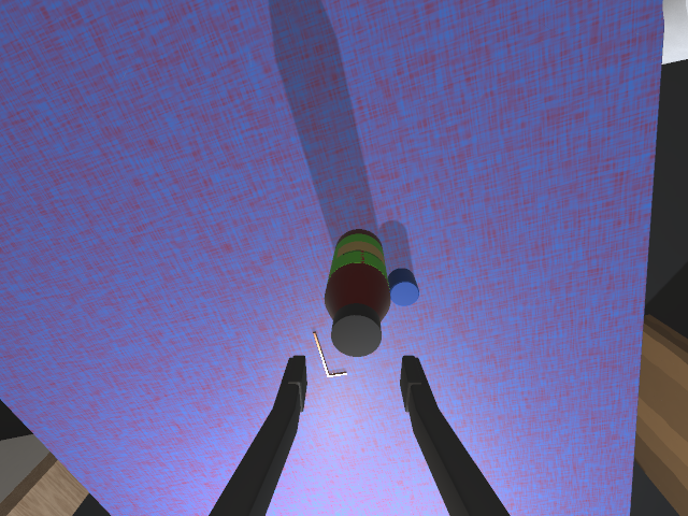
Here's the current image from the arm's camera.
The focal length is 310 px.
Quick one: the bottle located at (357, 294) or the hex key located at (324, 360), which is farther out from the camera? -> hex key
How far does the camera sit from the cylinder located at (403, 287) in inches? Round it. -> 11
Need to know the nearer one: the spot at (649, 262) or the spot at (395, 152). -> spot at (395, 152)
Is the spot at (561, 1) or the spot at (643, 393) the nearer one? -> spot at (561, 1)
